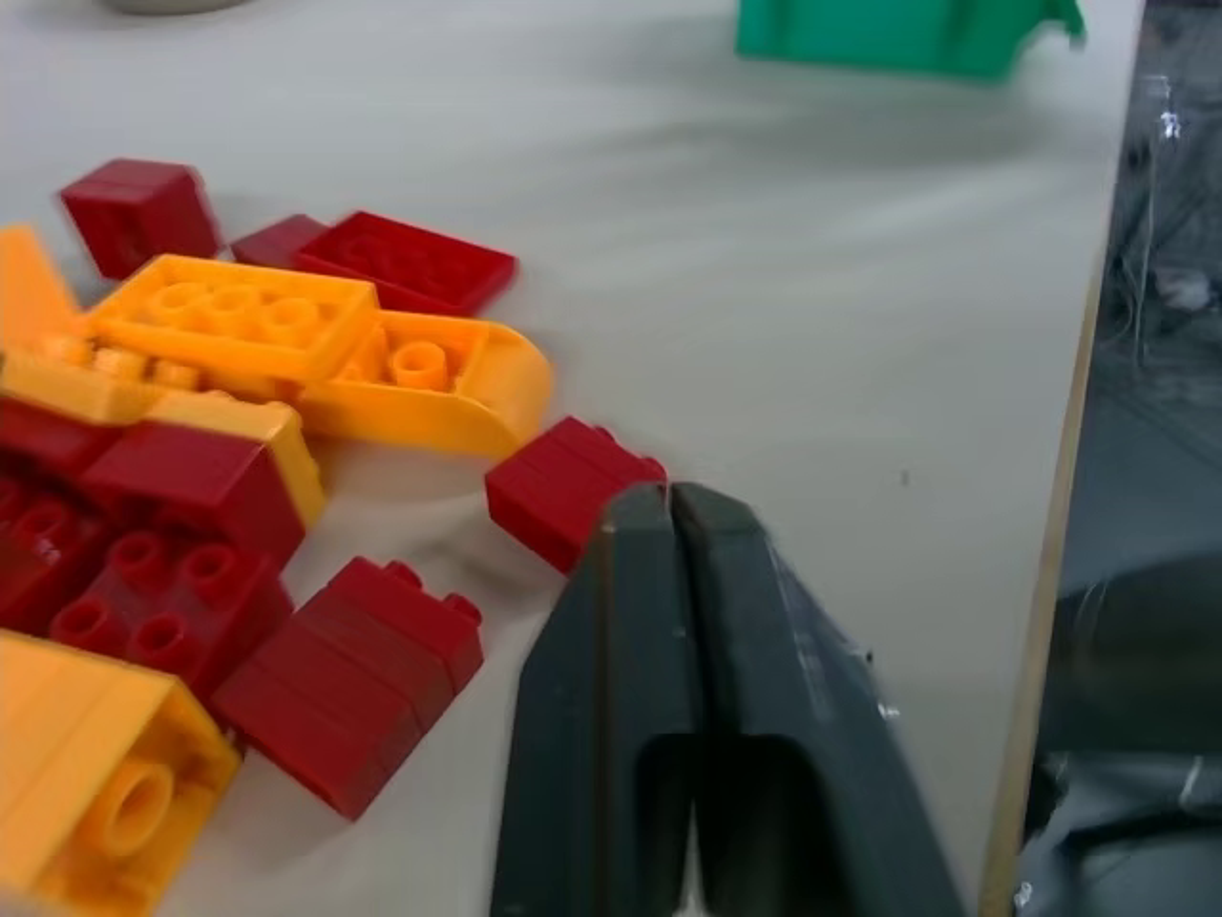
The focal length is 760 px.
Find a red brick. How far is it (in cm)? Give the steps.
Position in the image: (556, 493)
Edges: (513, 537), (616, 441)
Apparent span = √((616 - 513)² + (537 - 441)²) = 141 px
Real span ≈ 3.2 cm
Depth = focal length × real span / apparent span = 760 × 3.2 / 141 = 17.2 cm
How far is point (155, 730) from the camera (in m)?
0.115
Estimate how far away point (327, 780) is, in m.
0.117
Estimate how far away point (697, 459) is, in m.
0.183
